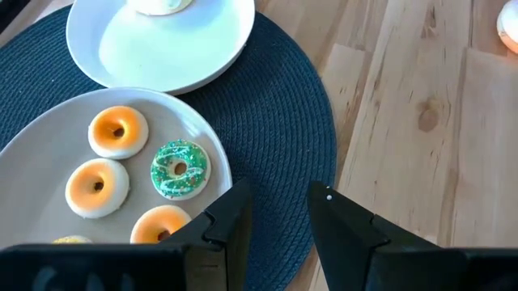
the grey plate at (32, 161) horizontal side vs hand ... left
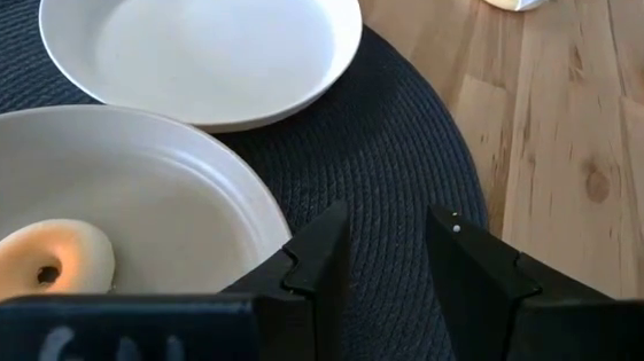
the small yellow donut at (49, 264) horizontal side vs hand ... left
